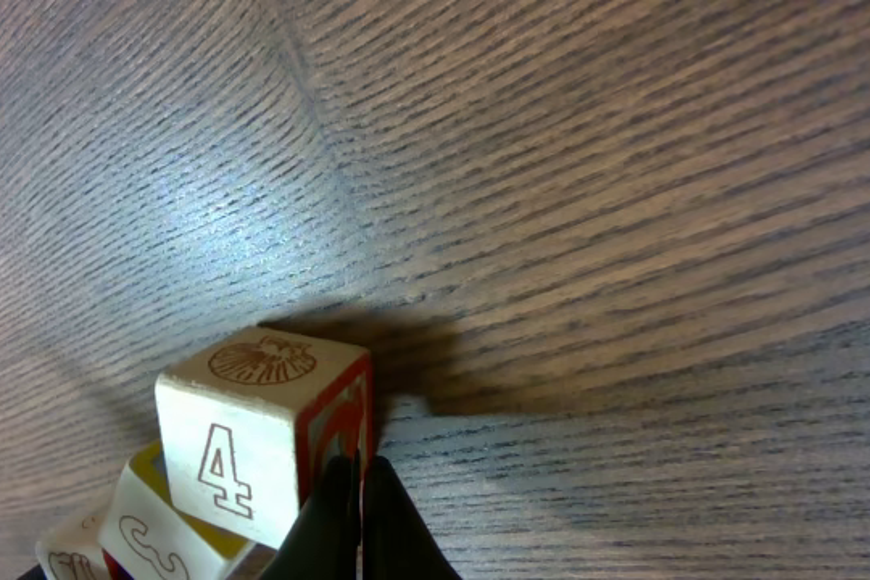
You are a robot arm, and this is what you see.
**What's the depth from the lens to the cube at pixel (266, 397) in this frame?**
I'd say 87 mm.

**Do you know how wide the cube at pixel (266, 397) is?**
About 40 mm.

